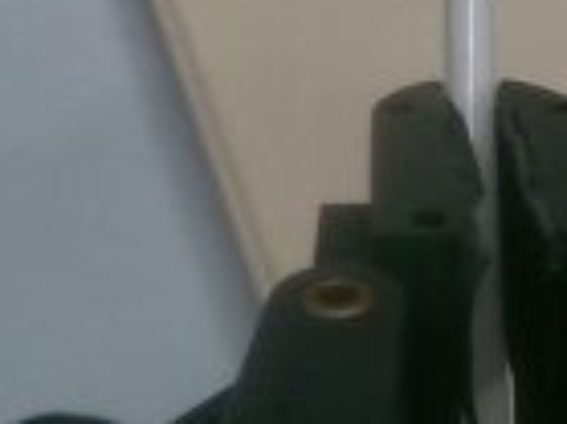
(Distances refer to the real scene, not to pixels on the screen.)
The distance separating the spot at column 442, row 291 and the spot at column 222, row 258 is roughly 0.13 meters.
Along the camera's viewing axis, the spot at column 442, row 291 is 0.08 meters out.
The real-world distance between the spot at column 361, row 18 and the spot at column 320, row 373 is approximately 0.18 meters.
